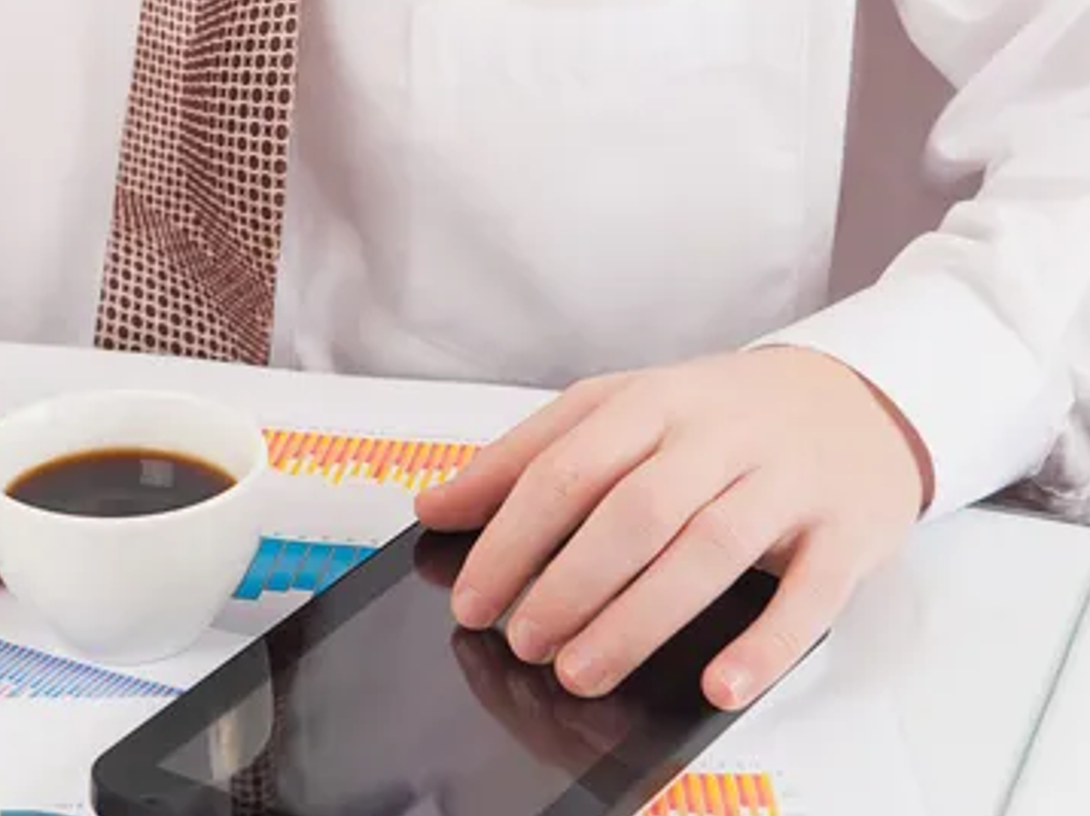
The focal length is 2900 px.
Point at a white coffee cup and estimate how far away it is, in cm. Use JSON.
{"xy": [132, 552], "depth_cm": 82.6}
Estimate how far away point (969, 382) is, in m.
0.960
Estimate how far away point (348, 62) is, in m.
1.145
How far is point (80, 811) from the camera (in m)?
0.800
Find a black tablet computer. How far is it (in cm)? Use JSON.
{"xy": [409, 753], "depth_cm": 79.4}
